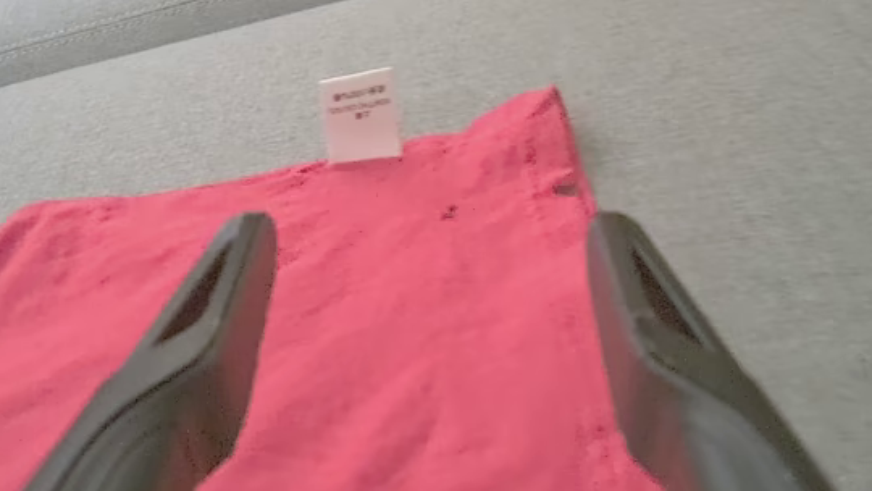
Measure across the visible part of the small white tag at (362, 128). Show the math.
Actual span: about 3.0 cm
Endpoints: (354, 74), (367, 159)
Apparent span = sqrt((367 - 354)^2 + (159 - 74)^2) = 86 px
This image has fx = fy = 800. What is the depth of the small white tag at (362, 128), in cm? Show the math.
Depth = focal length * actual span / apparent span = 800 * 3.0 / 86 = 27.9 cm
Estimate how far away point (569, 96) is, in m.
0.302
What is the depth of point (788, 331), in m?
0.205
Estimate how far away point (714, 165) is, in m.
0.256
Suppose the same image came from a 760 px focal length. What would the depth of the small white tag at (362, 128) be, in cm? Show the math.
Depth = focal length * actual span / apparent span = 760 * 3.0 / 86 = 26.5 cm
